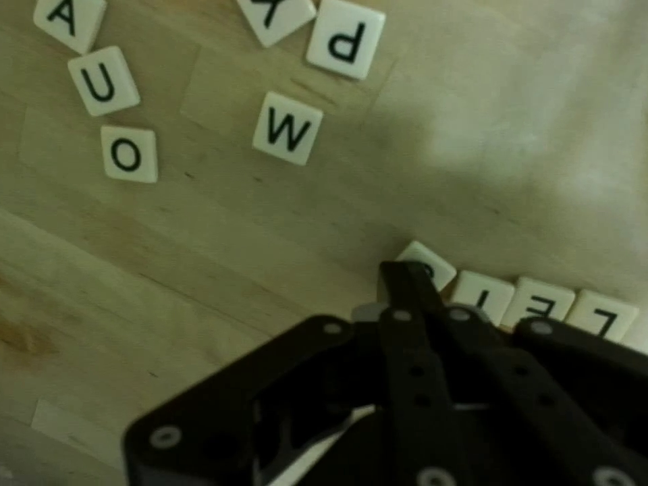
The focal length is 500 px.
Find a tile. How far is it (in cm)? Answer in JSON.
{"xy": [289, 120], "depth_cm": 15.5}
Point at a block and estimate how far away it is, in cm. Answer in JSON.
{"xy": [349, 24], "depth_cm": 14.0}
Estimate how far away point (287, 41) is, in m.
0.149
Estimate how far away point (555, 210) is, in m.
0.157
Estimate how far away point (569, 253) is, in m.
0.162
